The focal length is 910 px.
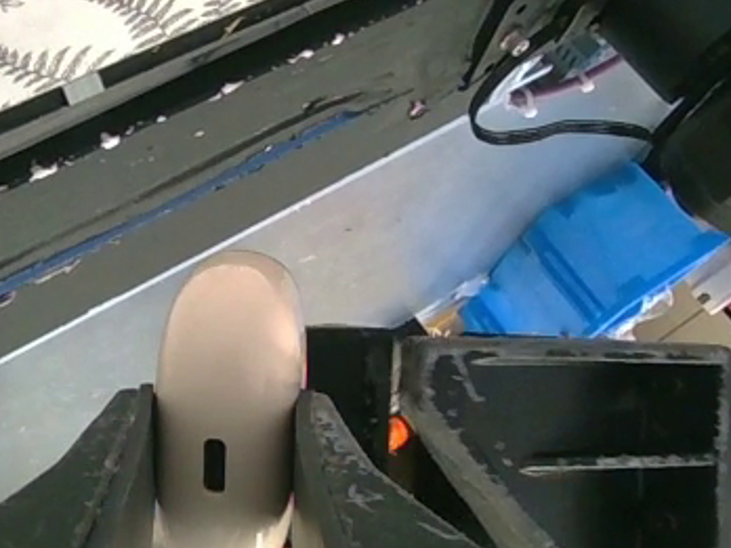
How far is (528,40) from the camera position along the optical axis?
0.444 m

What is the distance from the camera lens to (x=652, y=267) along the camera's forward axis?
842 mm

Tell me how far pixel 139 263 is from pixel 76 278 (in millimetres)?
35

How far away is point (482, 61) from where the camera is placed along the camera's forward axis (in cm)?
44.4

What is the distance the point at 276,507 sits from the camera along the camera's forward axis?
13.7 centimetres

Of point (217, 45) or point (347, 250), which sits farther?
point (347, 250)

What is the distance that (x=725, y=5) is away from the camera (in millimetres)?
440

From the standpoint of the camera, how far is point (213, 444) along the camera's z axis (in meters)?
0.133

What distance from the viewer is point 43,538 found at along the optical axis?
0.258 feet

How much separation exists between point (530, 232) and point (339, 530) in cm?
81.2

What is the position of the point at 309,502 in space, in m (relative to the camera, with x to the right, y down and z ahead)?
(-0.007, 0.026, 0.104)

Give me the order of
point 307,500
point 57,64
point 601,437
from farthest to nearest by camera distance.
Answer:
point 57,64 → point 601,437 → point 307,500

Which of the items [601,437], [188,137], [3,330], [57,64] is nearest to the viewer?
[601,437]

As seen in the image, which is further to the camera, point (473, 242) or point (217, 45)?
point (473, 242)

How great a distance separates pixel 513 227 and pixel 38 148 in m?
0.592

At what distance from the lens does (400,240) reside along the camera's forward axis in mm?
639

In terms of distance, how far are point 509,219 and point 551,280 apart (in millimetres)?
112

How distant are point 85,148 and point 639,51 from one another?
285mm

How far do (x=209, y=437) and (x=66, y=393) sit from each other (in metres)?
0.373

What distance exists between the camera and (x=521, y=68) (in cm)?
50.6

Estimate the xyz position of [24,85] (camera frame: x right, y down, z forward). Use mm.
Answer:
(-101, -56, 256)

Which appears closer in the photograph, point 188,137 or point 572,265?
point 188,137

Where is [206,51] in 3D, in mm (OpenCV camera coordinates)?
(-56, -78, 316)
